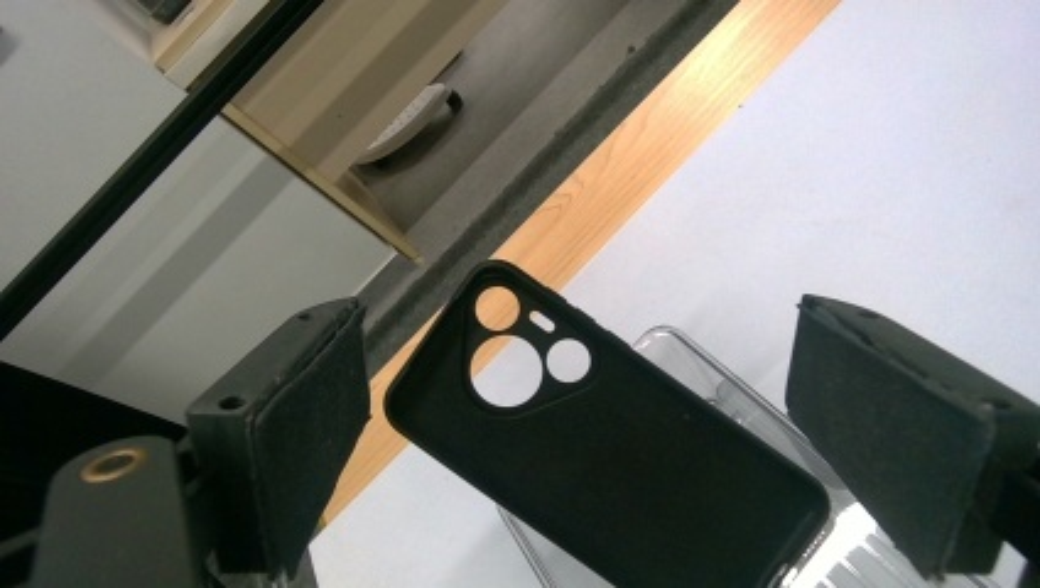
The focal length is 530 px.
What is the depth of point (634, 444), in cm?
20.8
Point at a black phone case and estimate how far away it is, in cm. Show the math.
Location: (616, 461)
Endpoints: (547, 537), (664, 374)
Size in pixels = √((664 - 547)² + (537 - 374)²) = 201 px
Actual size ≈ 7.8 cm
Distance = focal length · actual size / size in pixels = 530 · 7.8 / 201 = 20.6 cm
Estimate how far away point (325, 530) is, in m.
0.35
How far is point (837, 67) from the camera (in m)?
0.32
